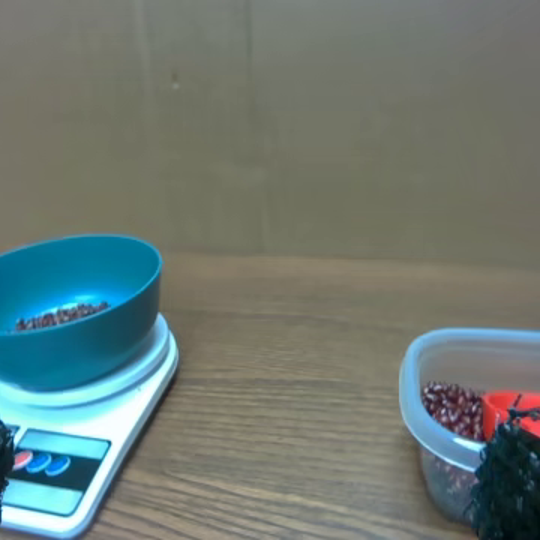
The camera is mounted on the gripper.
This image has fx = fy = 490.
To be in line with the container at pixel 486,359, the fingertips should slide 157 millimeters to the right.
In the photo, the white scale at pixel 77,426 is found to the left of the gripper.
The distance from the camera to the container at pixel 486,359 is 326 millimeters.
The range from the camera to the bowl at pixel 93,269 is 457 millimeters.
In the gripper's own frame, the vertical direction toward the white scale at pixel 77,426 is down.
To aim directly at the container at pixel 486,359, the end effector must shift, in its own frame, down.
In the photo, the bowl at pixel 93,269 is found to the left of the gripper.
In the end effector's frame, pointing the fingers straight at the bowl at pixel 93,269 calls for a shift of 150 millimeters to the left and 120 millimeters down.
